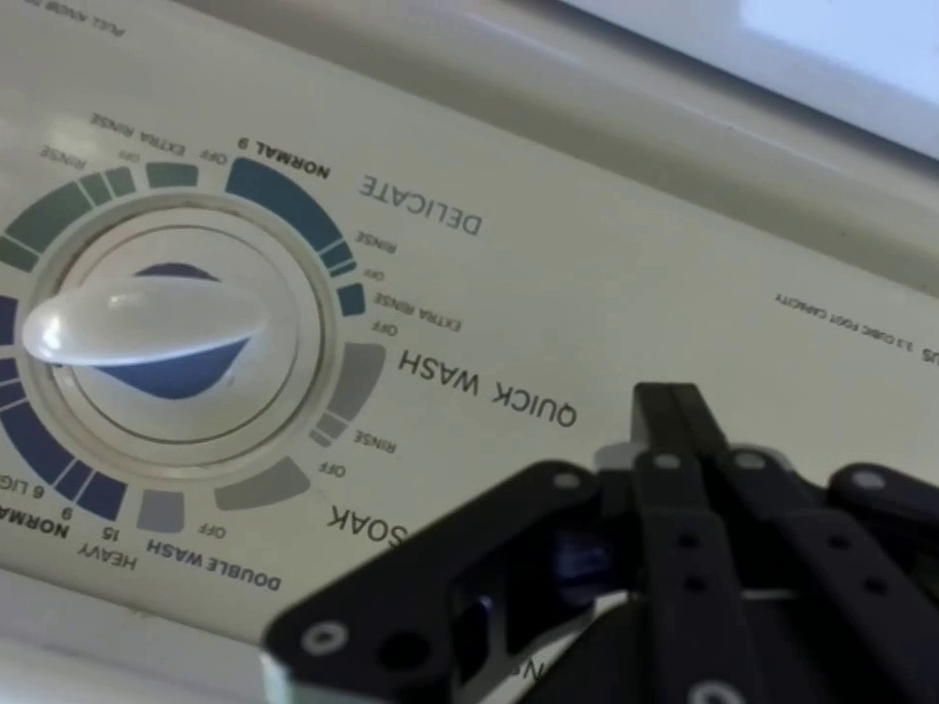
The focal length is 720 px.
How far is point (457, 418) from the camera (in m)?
0.182
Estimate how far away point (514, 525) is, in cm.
10.7
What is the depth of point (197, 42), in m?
0.185
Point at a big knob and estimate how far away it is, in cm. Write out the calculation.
Position in the image: (180, 332)
Edge pixels: (142, 276), (148, 363)
Span in pixels = √((148 - 142)² + (363 - 276)²) = 87 px
Actual span ≈ 1.8 cm
Distance from the camera = focal length × actual span / span in pixels = 720 × 1.8 / 87 = 14.9 cm
